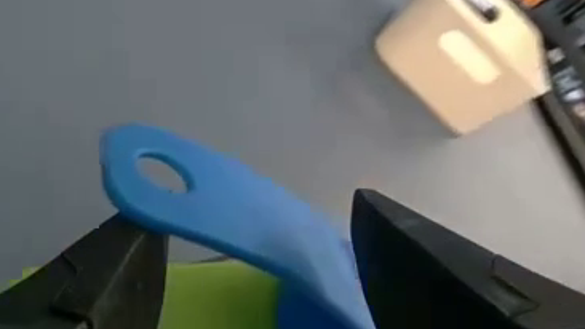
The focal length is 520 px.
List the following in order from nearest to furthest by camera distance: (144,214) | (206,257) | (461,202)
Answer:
(144,214) → (206,257) → (461,202)

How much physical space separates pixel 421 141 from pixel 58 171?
317 millimetres

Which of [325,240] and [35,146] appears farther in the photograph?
[35,146]

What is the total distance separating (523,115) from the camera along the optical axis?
2.252 ft

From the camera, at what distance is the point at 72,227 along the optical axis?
0.645 feet

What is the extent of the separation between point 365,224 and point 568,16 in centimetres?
451.6

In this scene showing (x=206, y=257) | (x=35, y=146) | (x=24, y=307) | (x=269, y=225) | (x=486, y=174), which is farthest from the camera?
(x=486, y=174)

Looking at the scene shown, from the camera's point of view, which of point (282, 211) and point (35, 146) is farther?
point (35, 146)

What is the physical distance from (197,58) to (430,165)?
217 millimetres

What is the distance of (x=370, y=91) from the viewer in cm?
43.7

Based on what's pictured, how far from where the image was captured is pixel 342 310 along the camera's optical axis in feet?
0.361

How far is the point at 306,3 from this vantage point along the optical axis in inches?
17.94

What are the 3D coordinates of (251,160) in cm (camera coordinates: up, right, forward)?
(0.2, -2.3, 28.9)

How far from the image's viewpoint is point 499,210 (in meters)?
0.474

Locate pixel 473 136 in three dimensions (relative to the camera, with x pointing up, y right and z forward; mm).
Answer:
(28, 175, 534)

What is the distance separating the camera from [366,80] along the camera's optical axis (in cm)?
44.7

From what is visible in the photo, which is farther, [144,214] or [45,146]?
[45,146]

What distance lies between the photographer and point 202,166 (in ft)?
0.379

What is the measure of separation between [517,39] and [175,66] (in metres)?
0.410

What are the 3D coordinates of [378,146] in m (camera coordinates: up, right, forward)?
(0.014, 0.061, 0.395)

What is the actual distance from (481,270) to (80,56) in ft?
0.738

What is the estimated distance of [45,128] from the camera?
21.2 centimetres

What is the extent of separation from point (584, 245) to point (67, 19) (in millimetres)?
523
